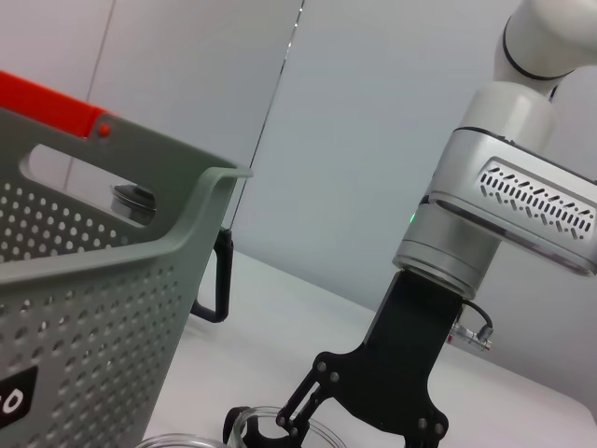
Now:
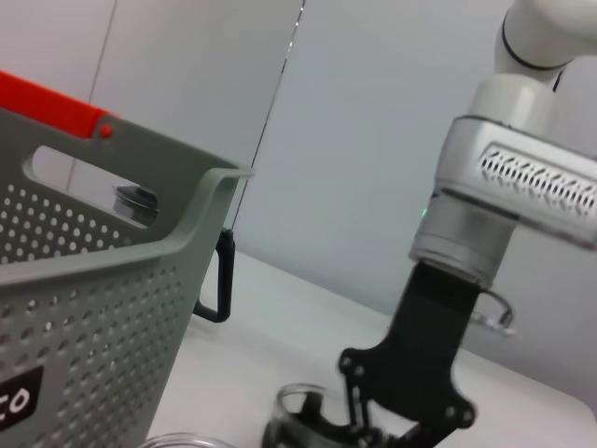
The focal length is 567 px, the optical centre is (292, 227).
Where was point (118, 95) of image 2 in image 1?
[117, 94]
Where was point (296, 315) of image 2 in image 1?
[294, 316]
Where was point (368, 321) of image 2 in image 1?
[362, 322]
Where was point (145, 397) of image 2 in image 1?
[141, 397]
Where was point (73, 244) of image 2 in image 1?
[69, 243]
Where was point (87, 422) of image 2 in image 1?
[82, 422]
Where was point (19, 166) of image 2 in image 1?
[16, 165]
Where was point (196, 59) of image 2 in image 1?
[195, 58]
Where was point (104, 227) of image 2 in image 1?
[101, 226]
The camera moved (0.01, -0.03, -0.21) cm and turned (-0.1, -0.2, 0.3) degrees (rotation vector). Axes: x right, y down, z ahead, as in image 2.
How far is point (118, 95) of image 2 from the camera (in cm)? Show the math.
Match in image 1: (117, 94)
Lens distortion: small
Corrected for the turn = (117, 94) rotated by (0.1, 0.2, -0.3) degrees = (118, 94)
Disparity in y = 94 - 95 = -1 px, too small to triangulate
Depth by eye ~ 58.6 cm
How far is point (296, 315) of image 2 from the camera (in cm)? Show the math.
Match in image 1: (294, 316)
Lens distortion: small
Corrected for the turn = (294, 316) rotated by (0.1, 0.2, -0.3) degrees = (296, 315)
Disparity in x = 296 - 296 = 0 px, too small to triangulate
Depth by eye ~ 71.7 cm
